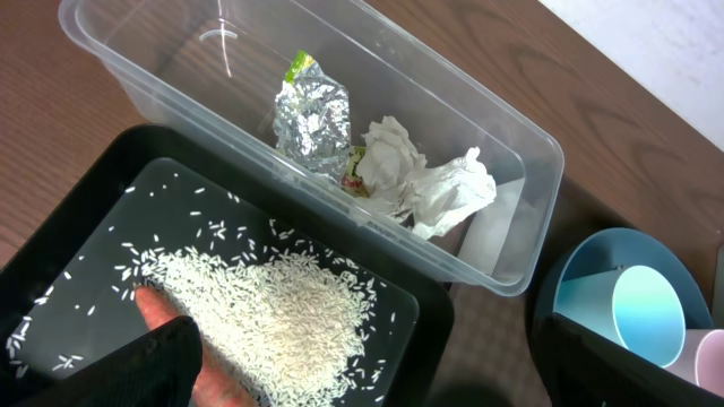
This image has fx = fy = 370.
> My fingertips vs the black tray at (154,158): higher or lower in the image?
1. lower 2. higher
1
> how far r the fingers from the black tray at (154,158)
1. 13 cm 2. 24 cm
2
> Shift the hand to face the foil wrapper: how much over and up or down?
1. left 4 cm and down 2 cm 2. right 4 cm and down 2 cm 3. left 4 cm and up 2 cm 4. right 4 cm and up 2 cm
3
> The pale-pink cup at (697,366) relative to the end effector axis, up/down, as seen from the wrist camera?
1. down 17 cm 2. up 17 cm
1
